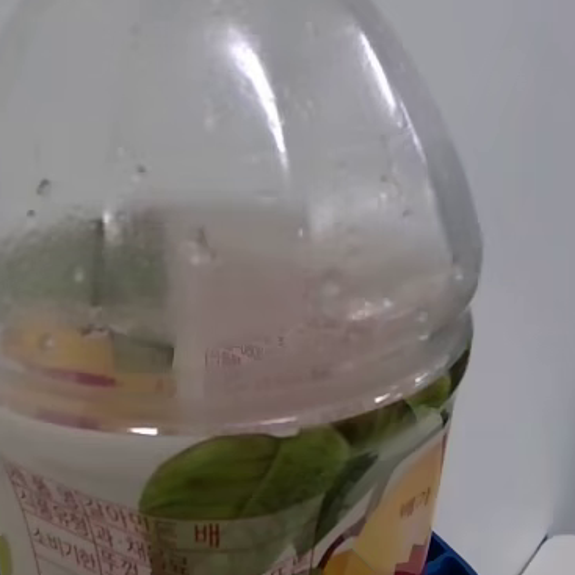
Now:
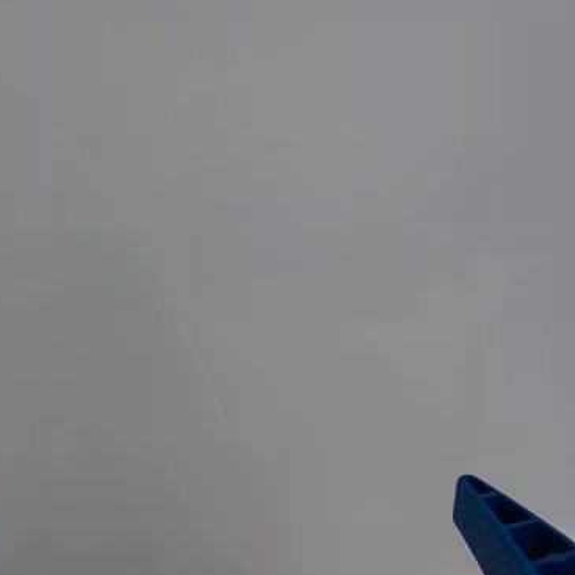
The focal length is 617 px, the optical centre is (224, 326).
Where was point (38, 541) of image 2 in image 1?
out of view
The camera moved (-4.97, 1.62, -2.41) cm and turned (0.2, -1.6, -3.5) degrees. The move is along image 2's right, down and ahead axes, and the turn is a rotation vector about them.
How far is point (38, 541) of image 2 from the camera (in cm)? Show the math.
Same point in image 1: out of view, so can't triangulate
Depth by eye: about 17.6 cm
